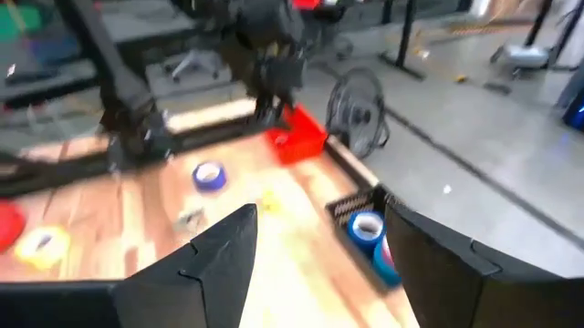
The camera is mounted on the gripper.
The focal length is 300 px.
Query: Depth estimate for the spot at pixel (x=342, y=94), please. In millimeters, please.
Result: about 1683 millimeters
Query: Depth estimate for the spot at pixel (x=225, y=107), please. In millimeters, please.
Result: about 811 millimeters
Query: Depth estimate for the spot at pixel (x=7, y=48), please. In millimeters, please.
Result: about 1007 millimeters
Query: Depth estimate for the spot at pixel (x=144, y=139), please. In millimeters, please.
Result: about 613 millimeters
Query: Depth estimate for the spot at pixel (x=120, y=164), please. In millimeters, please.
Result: about 607 millimeters
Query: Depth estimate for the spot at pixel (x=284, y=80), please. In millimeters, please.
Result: about 464 millimeters
